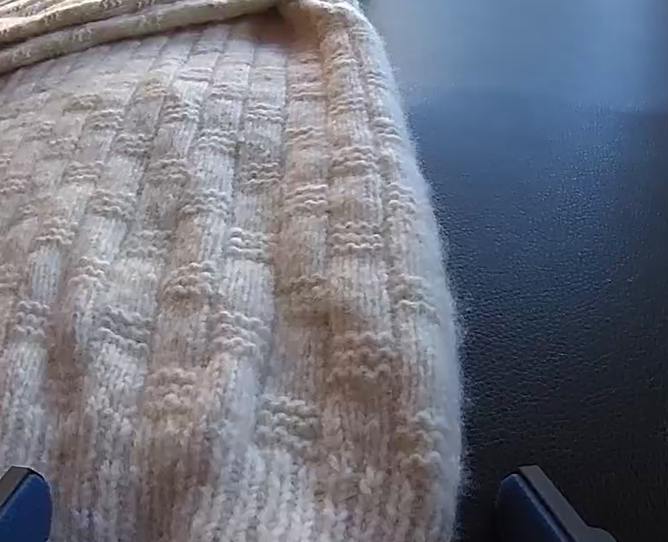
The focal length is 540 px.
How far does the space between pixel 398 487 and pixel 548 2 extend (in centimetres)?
36.3

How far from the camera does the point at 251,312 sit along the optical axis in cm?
13.3

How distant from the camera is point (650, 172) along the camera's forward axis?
0.200m

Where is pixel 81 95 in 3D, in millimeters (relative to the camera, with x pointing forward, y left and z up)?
(221, 115, 84)

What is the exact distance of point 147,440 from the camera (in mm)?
107

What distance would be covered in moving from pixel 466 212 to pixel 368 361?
8.6 centimetres

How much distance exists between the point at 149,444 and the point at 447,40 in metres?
0.263

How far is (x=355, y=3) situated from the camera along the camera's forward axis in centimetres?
24.6

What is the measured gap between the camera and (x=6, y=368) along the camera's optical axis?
0.122m

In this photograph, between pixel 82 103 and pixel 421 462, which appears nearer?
pixel 421 462

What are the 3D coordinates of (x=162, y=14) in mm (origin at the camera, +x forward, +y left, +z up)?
(263, 90, 145)

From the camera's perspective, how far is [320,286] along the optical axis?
0.136 meters

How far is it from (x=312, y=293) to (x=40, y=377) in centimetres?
7.4

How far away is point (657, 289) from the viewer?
15.8 cm

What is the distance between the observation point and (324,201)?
158mm

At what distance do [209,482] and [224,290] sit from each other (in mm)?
54

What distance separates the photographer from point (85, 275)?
14.4cm

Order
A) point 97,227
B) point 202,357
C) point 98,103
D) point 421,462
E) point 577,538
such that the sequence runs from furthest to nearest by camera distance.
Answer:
point 98,103 > point 97,227 > point 202,357 > point 421,462 > point 577,538

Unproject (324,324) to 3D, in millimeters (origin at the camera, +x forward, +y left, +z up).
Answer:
(129, 2, -13)

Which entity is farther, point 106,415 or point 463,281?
point 463,281

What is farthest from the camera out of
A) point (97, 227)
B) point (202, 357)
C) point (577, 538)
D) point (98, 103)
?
point (98, 103)

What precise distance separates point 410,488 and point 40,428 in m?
0.086
